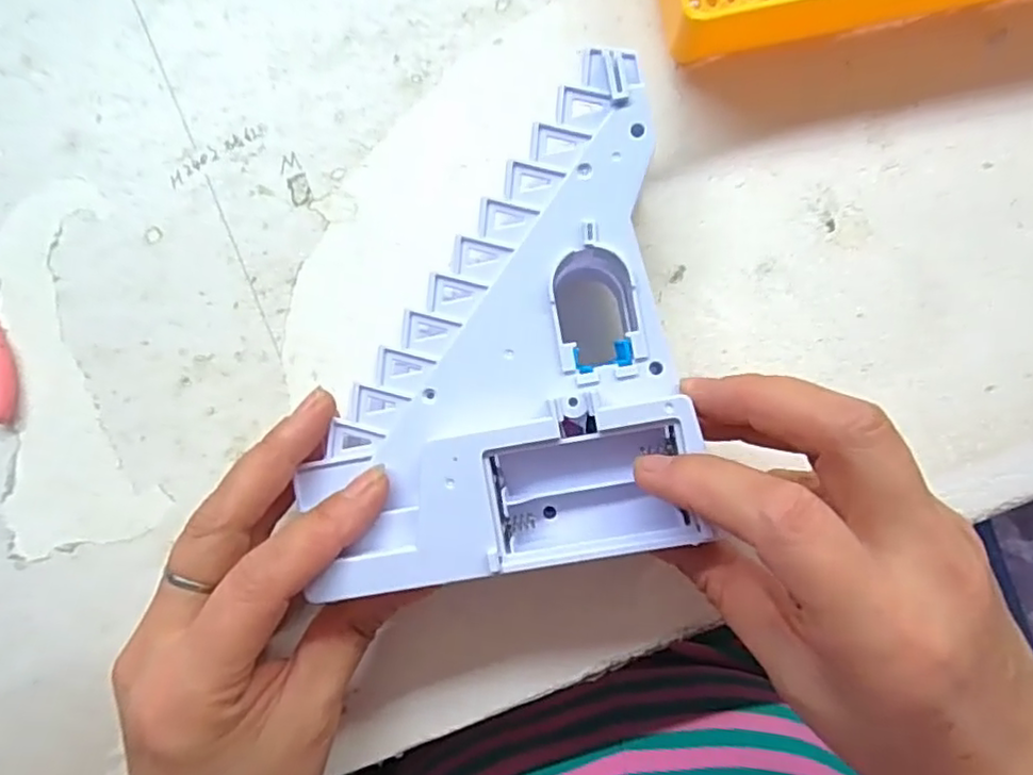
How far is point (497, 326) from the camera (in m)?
0.207
